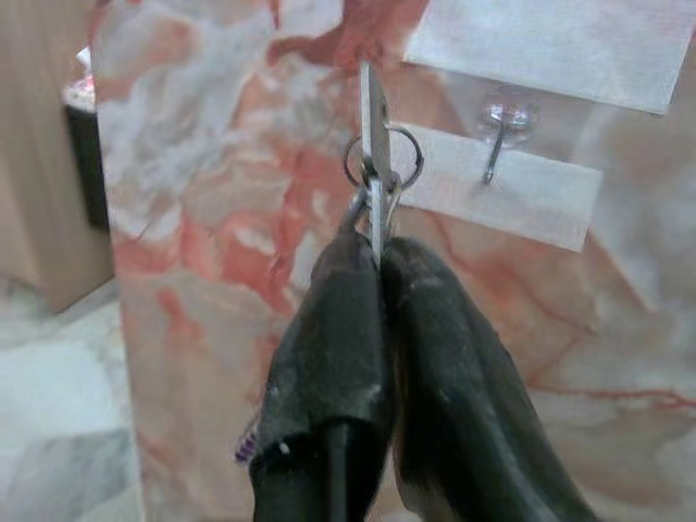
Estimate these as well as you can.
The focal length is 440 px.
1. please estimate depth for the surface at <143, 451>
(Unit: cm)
38 centimeters.
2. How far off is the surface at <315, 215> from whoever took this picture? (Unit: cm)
22 centimeters.
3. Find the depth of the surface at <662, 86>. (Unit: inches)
6 inches.
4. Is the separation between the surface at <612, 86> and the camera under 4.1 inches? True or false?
False.
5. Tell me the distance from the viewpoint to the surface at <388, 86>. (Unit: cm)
18 centimeters.
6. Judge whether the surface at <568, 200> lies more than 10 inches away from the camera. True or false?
False.
